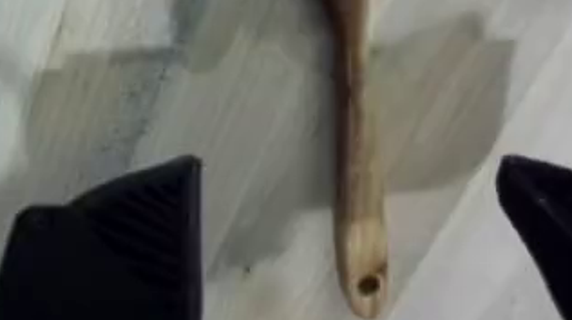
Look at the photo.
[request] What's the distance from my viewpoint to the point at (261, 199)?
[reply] about 26.8 cm
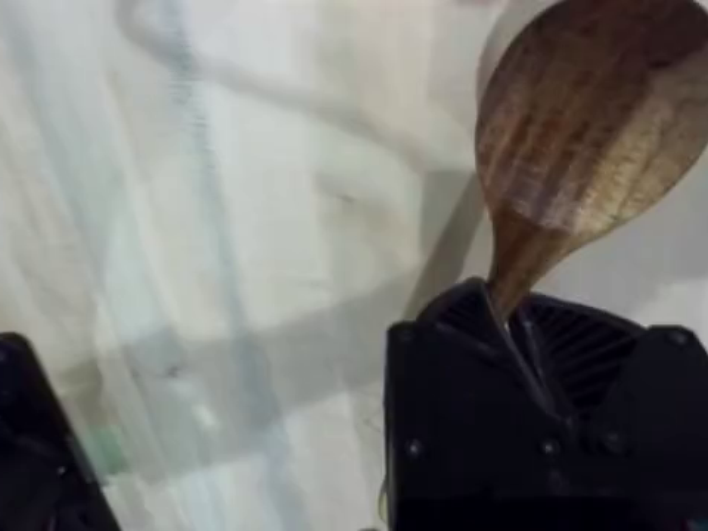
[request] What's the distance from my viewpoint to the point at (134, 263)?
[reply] about 30.9 cm
